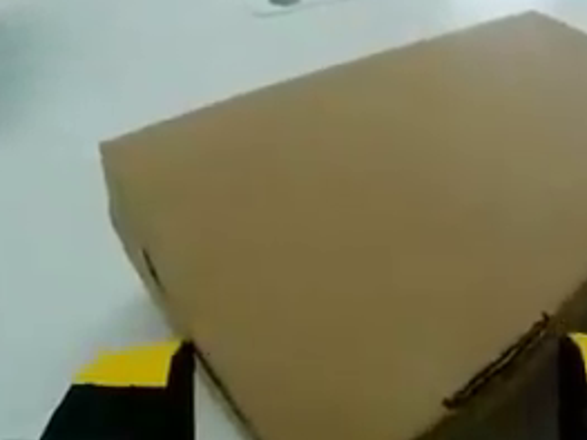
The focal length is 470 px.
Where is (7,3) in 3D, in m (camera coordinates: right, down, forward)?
(-0.487, -0.317, 0.611)

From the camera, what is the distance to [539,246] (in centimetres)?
12.7

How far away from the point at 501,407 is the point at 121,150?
19.2 centimetres

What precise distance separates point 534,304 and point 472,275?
0.019m

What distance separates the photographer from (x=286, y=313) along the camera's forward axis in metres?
0.118

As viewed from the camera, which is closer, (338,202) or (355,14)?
(338,202)

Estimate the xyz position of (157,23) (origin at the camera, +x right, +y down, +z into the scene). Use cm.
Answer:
(-16.4, -21.6, 49.5)

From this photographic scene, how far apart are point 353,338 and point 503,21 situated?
0.785ft

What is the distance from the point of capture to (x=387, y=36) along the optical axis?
0.455 m

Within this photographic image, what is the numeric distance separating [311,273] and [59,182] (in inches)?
9.94

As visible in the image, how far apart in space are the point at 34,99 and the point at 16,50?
150 millimetres

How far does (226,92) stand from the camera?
15.10 inches

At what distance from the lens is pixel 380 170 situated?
0.154 meters

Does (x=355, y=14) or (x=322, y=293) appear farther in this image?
(x=355, y=14)

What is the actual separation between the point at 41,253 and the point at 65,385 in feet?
0.303

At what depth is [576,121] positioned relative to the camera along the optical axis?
0.571 ft

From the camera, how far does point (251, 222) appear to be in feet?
0.462

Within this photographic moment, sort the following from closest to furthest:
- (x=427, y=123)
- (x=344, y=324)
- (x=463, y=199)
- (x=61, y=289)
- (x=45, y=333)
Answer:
1. (x=344, y=324)
2. (x=463, y=199)
3. (x=427, y=123)
4. (x=45, y=333)
5. (x=61, y=289)

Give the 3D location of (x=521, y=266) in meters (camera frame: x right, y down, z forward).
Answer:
(0.063, 0.015, 0.122)

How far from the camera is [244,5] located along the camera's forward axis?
20.74 inches

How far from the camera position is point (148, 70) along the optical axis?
41.5 centimetres

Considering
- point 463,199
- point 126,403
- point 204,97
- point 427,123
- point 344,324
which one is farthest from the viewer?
point 204,97

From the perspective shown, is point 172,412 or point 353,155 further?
point 353,155
